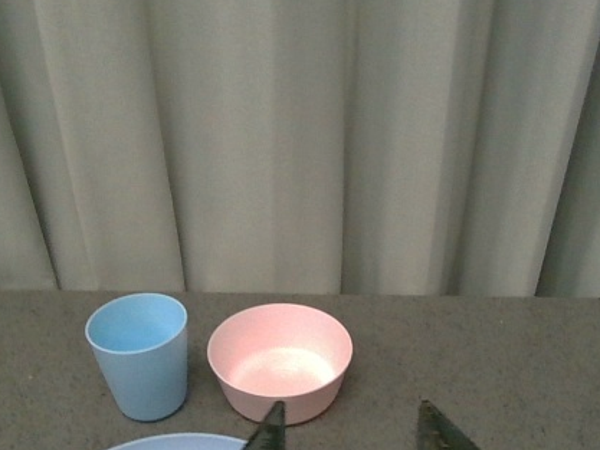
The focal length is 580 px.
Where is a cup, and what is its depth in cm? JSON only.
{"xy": [137, 334], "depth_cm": 47.4}
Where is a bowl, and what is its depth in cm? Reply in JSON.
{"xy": [287, 352], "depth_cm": 52.7}
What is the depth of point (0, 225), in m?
0.584
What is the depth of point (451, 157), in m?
0.549
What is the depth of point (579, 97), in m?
0.505
